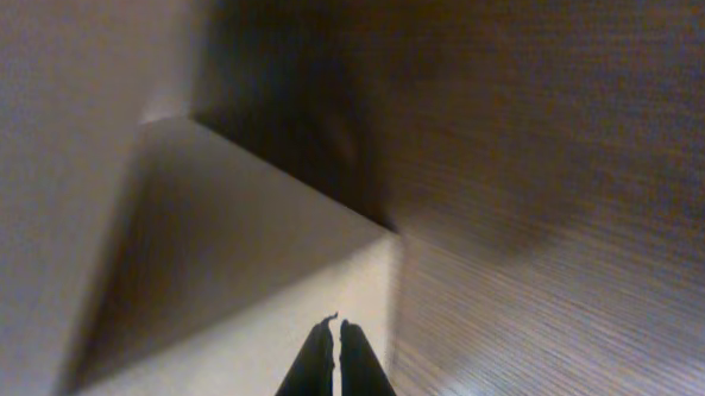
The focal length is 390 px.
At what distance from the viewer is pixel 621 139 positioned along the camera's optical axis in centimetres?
7.3

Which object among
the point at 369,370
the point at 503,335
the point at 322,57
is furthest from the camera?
the point at 322,57

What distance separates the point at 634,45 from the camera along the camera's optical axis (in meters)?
0.067

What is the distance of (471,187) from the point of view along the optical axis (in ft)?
0.332

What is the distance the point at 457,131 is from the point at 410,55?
0.078 feet

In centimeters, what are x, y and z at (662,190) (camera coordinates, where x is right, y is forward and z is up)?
(5.5, 7.0, 0.1)

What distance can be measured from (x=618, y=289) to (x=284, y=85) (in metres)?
0.127

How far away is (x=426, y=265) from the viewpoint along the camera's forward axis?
0.124 metres

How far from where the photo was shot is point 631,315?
81 mm

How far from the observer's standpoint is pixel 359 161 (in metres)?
0.133

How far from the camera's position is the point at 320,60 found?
132 millimetres

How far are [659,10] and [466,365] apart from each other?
0.105 m

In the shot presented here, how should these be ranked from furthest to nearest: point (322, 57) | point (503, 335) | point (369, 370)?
point (322, 57) > point (503, 335) > point (369, 370)

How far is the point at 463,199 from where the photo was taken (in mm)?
105

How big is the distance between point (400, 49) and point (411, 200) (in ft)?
0.144

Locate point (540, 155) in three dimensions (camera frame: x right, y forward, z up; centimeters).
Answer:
(4.1, 8.5, 0.9)

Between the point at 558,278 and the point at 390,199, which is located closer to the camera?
the point at 558,278

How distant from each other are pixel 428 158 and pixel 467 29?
0.035 m

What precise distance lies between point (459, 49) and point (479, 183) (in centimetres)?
3.3

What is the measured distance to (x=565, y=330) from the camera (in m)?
0.094

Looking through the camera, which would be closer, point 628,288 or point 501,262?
point 628,288

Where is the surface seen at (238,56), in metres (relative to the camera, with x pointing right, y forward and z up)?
(-0.052, 0.174, 0.065)

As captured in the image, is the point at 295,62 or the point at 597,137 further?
the point at 295,62
